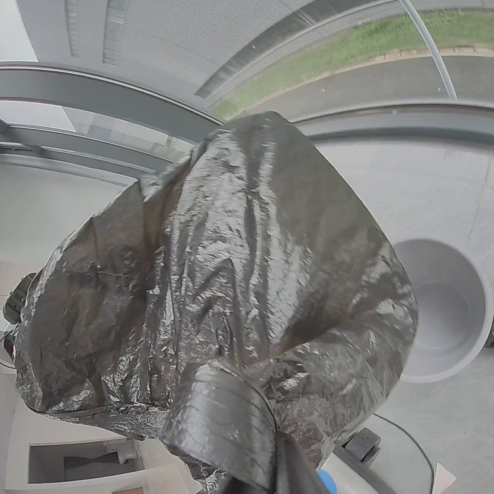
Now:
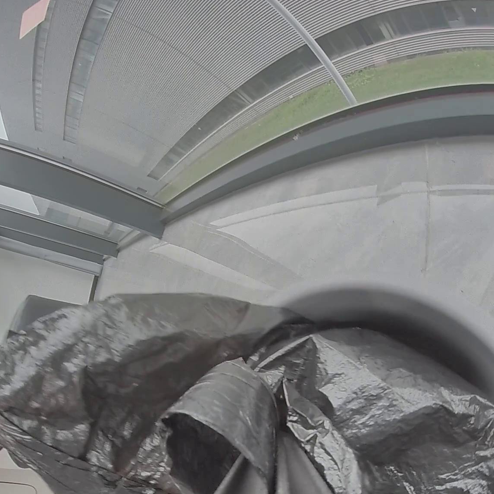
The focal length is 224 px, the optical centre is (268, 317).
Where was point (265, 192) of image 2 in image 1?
[360, 148]
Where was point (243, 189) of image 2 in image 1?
[338, 139]
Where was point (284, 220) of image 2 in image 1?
[377, 176]
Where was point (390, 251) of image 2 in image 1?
[450, 219]
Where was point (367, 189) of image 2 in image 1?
[443, 171]
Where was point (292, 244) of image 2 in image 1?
[382, 197]
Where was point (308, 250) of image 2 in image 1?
[393, 204]
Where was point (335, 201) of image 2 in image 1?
[418, 173]
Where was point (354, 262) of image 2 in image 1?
[425, 220]
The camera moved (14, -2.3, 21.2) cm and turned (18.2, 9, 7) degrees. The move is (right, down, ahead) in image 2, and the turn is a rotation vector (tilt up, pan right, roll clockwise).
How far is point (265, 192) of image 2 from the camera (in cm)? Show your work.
Match in image 1: (360, 148)
Lens distortion: too large to triangulate
Depth by eye ~ 54.0 cm
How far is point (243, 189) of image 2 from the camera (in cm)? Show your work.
Match in image 1: (338, 139)
Lens distortion: too large to triangulate
Depth by eye ~ 61.2 cm
